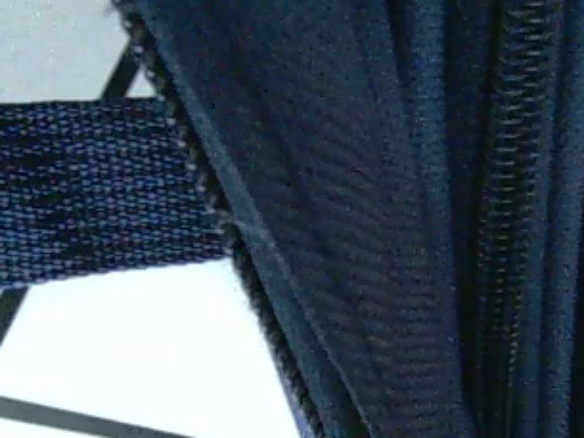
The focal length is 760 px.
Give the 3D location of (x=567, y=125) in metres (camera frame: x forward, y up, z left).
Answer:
(0.091, 0.012, -0.034)

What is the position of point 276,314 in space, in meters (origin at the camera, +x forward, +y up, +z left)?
(0.068, -0.009, 0.001)

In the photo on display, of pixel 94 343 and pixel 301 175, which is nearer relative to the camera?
pixel 301 175

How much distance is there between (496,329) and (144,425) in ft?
0.255

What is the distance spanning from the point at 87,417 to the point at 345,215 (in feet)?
0.271

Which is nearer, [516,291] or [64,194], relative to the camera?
[516,291]

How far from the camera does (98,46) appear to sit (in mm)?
123

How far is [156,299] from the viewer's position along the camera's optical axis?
14.1cm

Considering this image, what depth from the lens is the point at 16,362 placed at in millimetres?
127

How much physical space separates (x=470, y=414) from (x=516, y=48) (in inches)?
1.94

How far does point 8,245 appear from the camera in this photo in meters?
0.118

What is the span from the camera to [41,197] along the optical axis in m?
0.119

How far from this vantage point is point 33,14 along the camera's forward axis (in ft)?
0.381

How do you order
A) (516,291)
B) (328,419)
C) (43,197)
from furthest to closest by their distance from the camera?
(43,197), (516,291), (328,419)

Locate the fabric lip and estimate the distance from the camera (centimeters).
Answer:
(359, 308), 7.5 centimeters

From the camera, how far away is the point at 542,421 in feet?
0.331

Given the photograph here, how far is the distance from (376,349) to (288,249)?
1.6 cm

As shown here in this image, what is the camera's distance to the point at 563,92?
0.090 m
